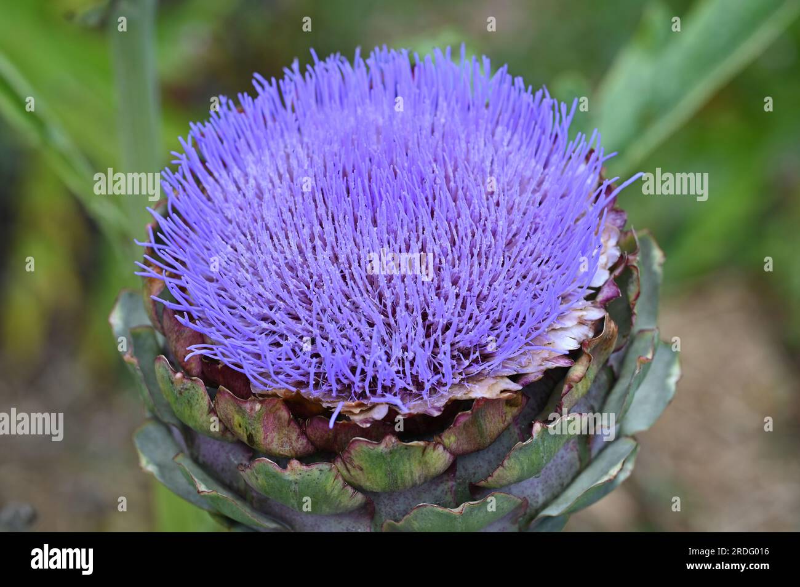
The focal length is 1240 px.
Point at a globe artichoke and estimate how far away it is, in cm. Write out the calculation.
Pixel: (394, 309)
Endpoints: (122, 296), (655, 317)
Size in the image = sqrt((655 - 122)^2 + (317 - 296)^2) = 533 px
Physical size: about 12.0 cm
Distance from the camera = focal length * physical size / size in the image = 1240 * 12.0 / 533 = 27.9 cm
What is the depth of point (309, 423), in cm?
27.0
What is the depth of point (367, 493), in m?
0.273
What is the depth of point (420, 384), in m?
0.274
